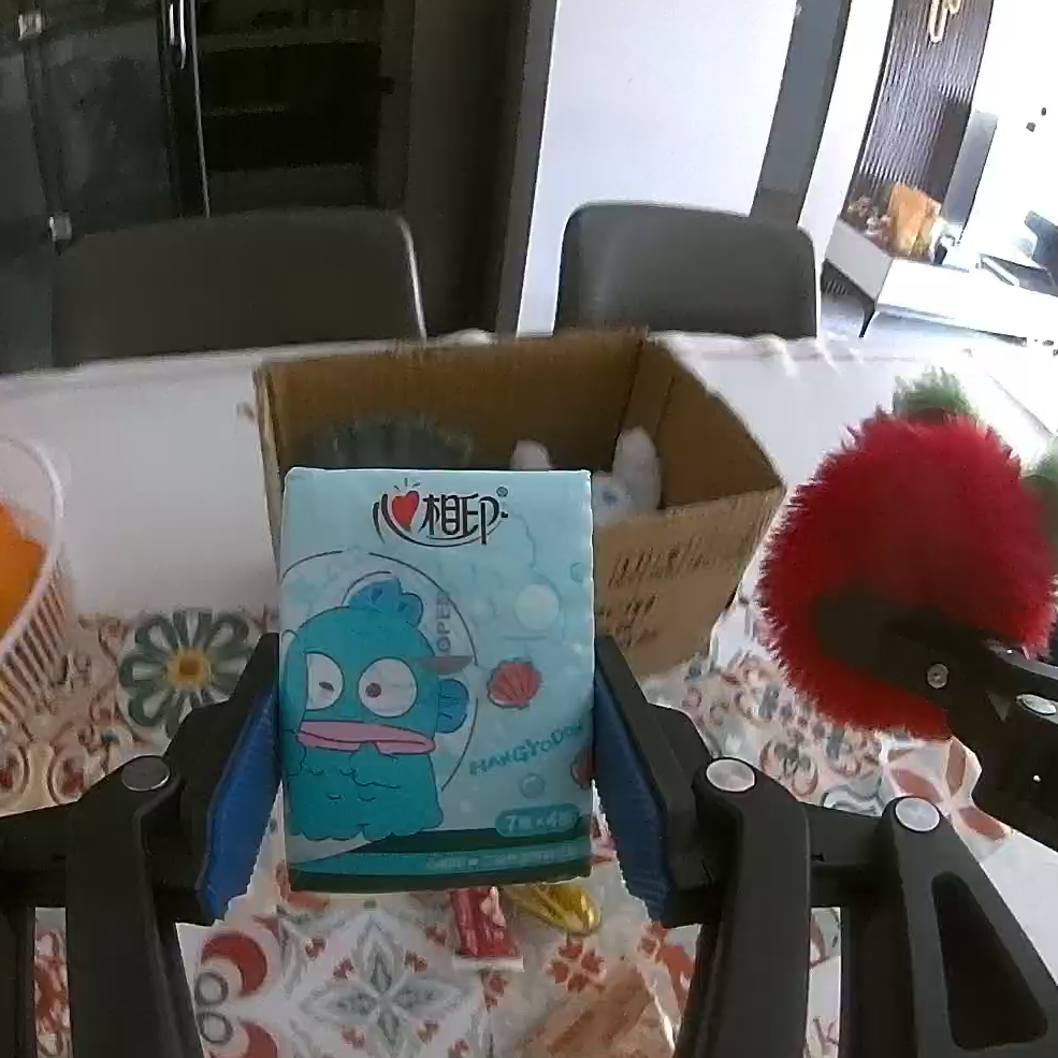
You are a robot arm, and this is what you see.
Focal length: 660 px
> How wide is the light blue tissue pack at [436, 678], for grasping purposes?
1.9 inches
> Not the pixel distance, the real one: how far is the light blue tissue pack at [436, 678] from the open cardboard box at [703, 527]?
8.3 inches
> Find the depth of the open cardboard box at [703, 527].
10.7 inches
